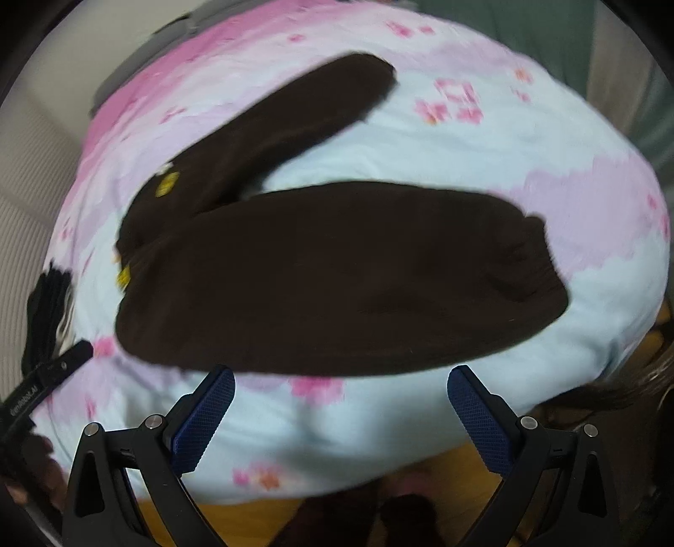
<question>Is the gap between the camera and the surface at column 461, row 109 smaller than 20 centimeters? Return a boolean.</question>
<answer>False</answer>
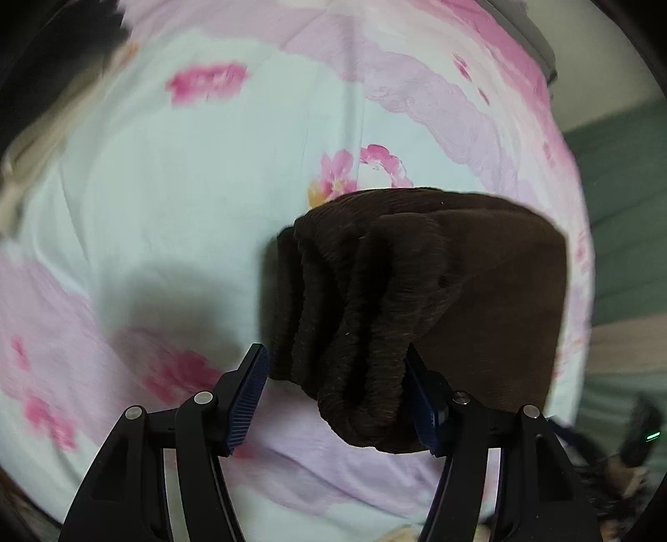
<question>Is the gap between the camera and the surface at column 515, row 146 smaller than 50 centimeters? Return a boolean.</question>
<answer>True</answer>
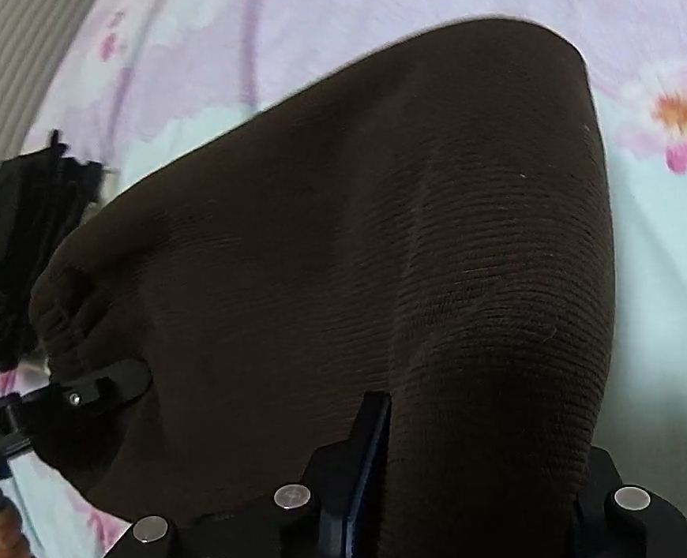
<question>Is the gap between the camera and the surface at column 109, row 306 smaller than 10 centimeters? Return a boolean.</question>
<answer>False</answer>
